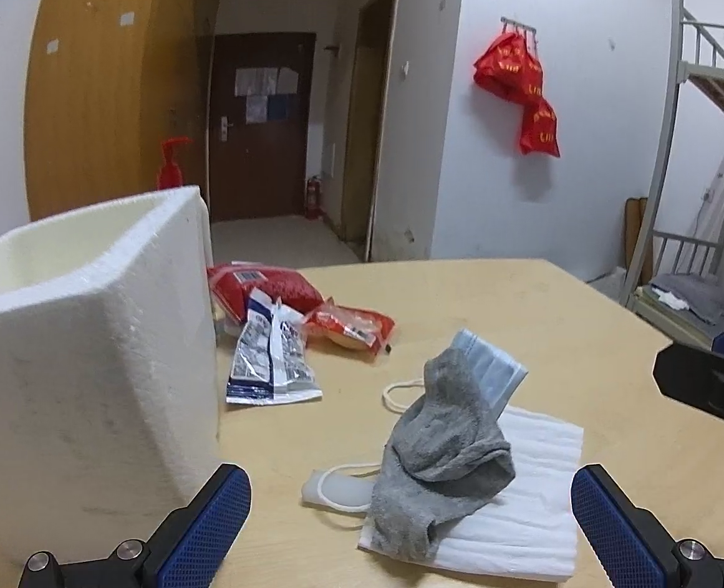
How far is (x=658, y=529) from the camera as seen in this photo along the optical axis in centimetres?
5.5

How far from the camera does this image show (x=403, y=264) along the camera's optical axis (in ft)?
1.913

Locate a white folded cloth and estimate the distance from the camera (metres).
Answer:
(526, 502), 0.189 metres

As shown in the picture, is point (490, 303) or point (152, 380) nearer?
point (152, 380)

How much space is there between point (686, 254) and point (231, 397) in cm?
219.3

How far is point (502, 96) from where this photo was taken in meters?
1.472

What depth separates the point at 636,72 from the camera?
1588mm

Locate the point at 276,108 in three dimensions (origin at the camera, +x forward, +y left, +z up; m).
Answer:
(3.611, 0.921, 1.950)

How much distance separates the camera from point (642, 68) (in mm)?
1583

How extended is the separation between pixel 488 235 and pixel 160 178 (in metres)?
1.679

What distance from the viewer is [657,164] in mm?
1133

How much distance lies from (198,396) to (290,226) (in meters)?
3.670

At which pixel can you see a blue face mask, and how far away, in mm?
(489, 368), 218 mm

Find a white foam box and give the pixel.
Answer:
[65,358]

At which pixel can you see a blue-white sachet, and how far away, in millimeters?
[274,358], 311 millimeters

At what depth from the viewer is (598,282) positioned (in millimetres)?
1942

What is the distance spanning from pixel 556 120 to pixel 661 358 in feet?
6.136

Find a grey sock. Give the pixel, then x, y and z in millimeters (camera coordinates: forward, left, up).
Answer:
(445, 458), at (194, -45, -90)

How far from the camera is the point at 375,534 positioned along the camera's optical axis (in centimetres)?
17.2

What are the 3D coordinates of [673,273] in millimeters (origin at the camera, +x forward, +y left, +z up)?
(1426, -1495, 170)

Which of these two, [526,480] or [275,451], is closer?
[526,480]

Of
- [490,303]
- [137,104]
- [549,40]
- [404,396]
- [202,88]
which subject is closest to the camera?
[404,396]
